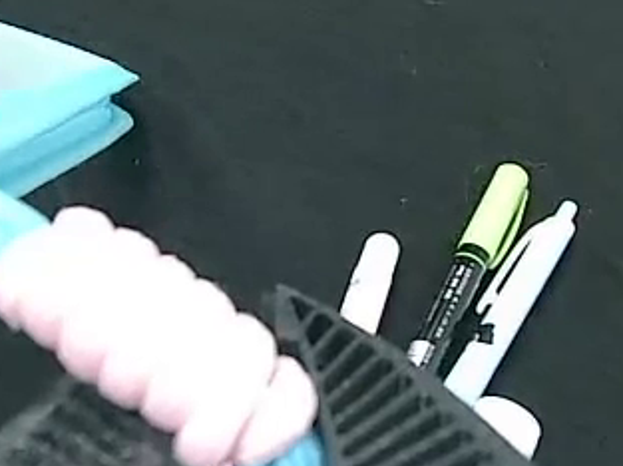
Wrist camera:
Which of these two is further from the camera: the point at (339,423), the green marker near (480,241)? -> the green marker near (480,241)
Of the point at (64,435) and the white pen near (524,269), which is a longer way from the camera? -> the white pen near (524,269)
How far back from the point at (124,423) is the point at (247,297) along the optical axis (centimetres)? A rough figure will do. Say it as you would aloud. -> eighteen centimetres
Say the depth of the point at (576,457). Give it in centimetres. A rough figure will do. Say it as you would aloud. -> twenty-seven centimetres
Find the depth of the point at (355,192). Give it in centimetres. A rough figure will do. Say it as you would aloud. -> thirty centimetres
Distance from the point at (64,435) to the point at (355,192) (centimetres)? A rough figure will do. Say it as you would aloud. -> twenty-one centimetres
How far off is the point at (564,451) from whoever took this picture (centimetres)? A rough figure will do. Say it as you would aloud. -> twenty-seven centimetres
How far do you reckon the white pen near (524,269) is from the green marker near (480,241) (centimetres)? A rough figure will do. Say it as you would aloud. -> two centimetres
